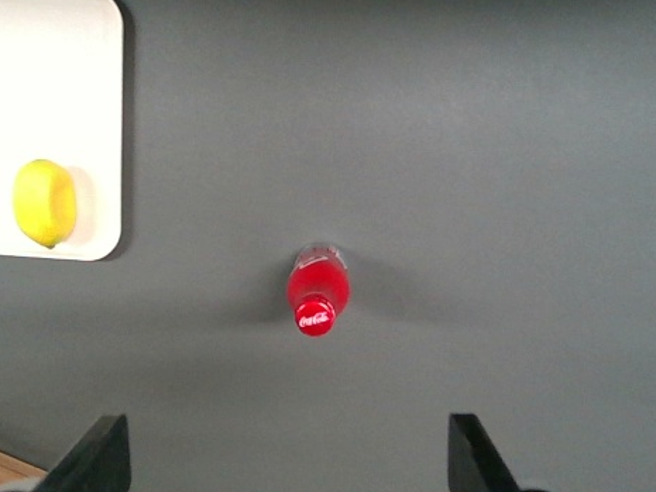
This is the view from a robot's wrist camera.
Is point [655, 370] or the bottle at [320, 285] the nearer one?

The bottle at [320, 285].

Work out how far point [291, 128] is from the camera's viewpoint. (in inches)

21.1 inches.

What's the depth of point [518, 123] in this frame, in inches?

21.1 inches.

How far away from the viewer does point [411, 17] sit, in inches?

20.5 inches.

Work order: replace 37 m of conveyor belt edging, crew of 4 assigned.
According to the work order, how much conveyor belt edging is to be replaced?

37 m

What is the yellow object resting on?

The white tray

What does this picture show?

A view from above of a gray surface with a small red bottle standing on it, a white tray holding a yellow lemon-like object at the upper left, and two dark gripper fingers at the bottom edge.

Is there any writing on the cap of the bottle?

Yes, the cap has white lettering on it.

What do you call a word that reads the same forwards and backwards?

A palindrome

